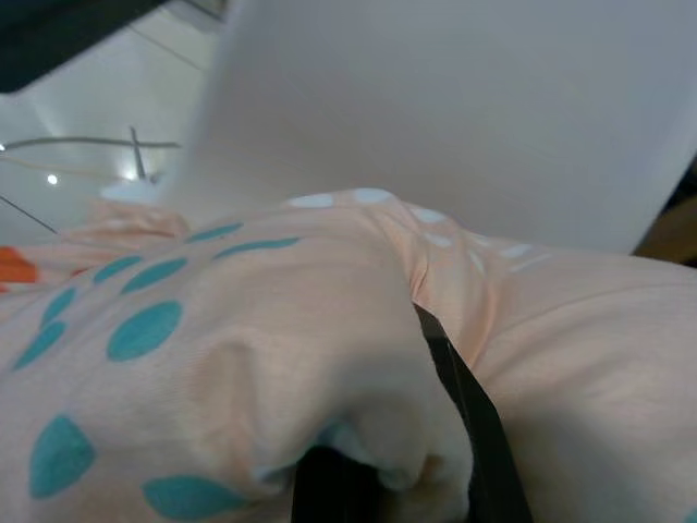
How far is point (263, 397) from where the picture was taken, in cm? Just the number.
5.8
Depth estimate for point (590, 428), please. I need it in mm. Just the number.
73
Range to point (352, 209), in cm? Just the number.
11.6
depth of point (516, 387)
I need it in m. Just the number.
0.088
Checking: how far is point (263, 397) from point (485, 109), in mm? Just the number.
302
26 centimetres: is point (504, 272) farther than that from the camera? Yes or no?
no
